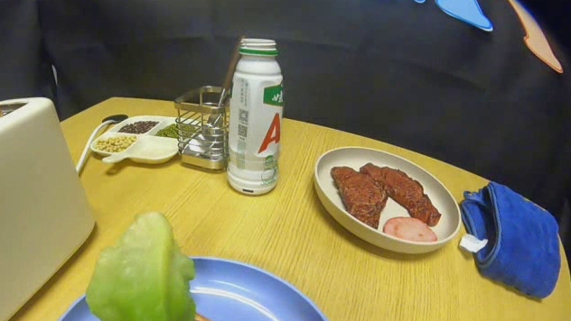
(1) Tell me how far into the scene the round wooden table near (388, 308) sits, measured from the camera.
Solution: about 8.9 in
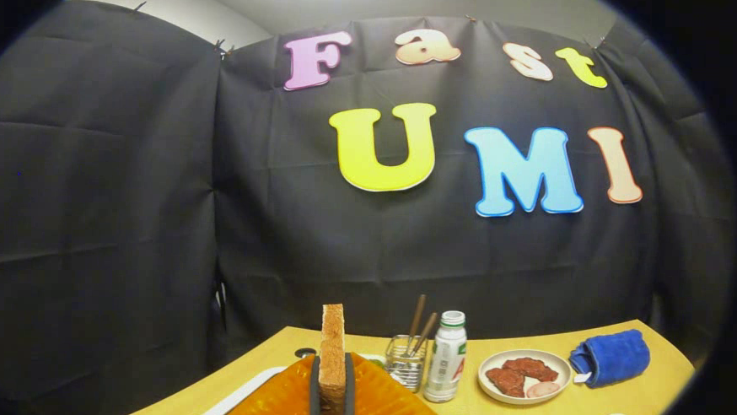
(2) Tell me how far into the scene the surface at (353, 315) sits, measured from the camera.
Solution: about 27.8 in
